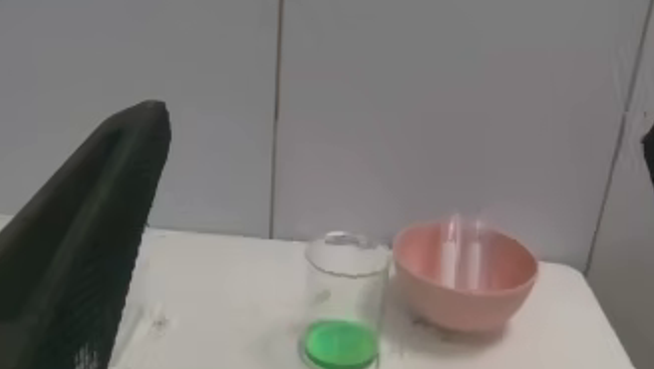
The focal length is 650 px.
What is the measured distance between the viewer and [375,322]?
600mm

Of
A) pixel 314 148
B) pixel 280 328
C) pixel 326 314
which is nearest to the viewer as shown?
pixel 326 314

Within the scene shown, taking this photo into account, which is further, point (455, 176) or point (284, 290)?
point (455, 176)

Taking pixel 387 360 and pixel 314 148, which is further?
pixel 314 148

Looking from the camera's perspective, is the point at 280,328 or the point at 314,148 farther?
the point at 314,148

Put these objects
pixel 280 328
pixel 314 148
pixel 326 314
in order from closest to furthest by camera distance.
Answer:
pixel 326 314 < pixel 280 328 < pixel 314 148

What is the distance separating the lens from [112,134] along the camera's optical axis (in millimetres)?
106

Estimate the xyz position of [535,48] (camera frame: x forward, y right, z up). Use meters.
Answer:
(0.702, 0.231, 0.150)

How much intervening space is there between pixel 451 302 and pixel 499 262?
0.123 meters

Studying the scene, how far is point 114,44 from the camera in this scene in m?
0.736

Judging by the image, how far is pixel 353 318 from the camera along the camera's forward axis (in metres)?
0.577

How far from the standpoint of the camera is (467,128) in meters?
0.745

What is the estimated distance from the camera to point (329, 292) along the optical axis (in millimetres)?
570

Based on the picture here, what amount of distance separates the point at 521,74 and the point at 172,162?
0.422 m

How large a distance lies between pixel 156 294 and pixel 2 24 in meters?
0.352

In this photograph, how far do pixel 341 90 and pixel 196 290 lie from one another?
10.70 inches

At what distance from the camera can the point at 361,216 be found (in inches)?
31.42

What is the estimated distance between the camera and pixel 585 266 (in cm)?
80.3

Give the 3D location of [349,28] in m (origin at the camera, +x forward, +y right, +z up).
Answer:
(0.709, 0.026, 0.172)

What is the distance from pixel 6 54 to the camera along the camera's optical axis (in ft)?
2.459

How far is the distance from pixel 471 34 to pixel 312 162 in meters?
0.236

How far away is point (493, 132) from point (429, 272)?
0.585ft

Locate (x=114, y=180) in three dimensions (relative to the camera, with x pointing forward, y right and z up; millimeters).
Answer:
(97, -31, 1)
